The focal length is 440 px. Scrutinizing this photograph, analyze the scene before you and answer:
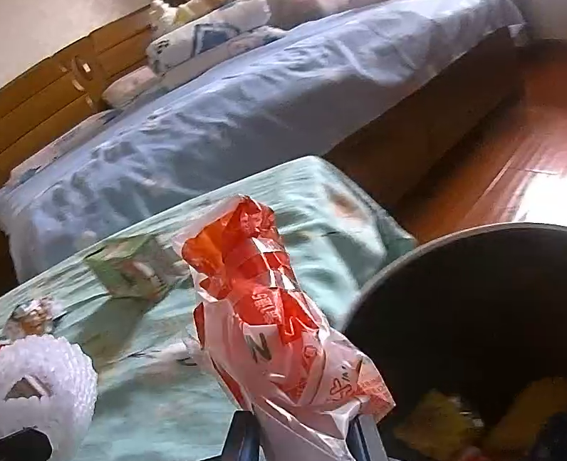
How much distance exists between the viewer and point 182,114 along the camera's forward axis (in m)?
0.793

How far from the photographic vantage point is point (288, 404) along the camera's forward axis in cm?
10.6

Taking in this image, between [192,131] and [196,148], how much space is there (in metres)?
0.039

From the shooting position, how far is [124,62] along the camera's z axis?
2.561 metres

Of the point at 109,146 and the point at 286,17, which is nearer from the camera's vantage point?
the point at 109,146

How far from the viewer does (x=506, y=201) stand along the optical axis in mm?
1077

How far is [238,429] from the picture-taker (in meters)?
0.101

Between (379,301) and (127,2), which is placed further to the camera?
(127,2)

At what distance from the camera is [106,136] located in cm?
152.6

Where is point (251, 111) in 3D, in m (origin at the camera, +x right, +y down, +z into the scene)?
(-0.060, -0.226, 0.811)

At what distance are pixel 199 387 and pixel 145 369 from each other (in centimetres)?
5.0

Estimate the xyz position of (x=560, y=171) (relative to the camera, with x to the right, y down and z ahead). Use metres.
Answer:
(0.794, -0.207, 1.090)

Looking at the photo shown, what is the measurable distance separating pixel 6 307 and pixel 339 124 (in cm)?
73.1

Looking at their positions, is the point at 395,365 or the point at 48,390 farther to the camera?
the point at 395,365

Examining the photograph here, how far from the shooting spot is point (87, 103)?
2.432 m

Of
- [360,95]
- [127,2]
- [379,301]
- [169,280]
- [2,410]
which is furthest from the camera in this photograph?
[127,2]

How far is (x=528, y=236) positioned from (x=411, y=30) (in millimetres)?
1017

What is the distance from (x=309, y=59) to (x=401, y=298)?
77.5 cm

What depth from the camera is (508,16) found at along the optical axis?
1401 millimetres

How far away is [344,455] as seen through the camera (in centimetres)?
9.4

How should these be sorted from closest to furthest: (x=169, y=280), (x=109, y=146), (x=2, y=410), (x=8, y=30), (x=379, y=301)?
1. (x=2, y=410)
2. (x=379, y=301)
3. (x=169, y=280)
4. (x=109, y=146)
5. (x=8, y=30)

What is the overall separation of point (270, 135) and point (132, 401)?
2.125 ft

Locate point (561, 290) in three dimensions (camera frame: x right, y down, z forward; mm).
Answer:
(187, 33, 251)
